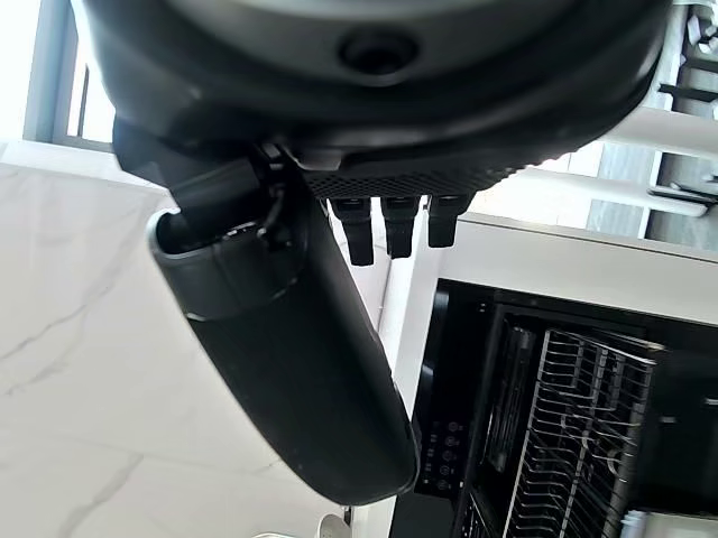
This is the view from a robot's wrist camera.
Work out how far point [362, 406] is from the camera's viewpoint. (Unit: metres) Looks like 0.076 metres.
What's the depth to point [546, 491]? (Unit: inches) About 21.8 inches.
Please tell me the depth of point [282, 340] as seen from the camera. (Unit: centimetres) About 6.5 centimetres.
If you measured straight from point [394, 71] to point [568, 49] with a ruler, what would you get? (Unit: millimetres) About 23 millimetres.
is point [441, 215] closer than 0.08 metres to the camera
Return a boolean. false
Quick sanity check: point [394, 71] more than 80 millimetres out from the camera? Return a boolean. false
